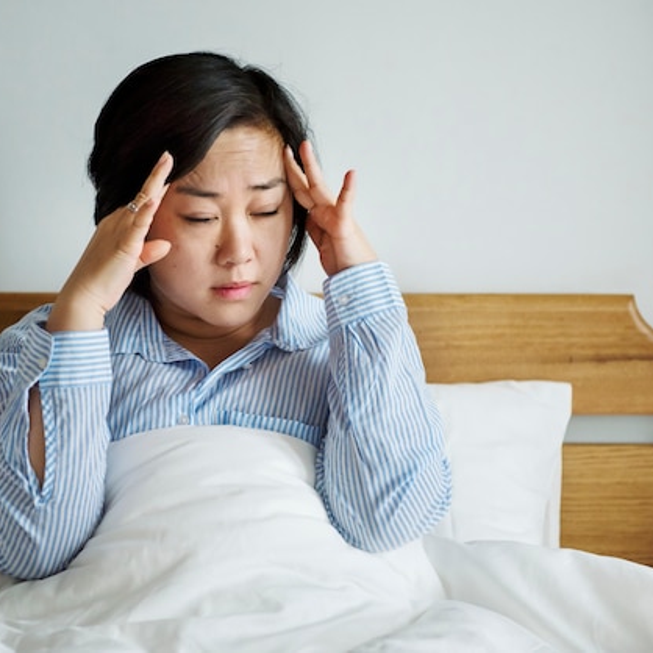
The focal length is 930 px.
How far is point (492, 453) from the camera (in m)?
1.367
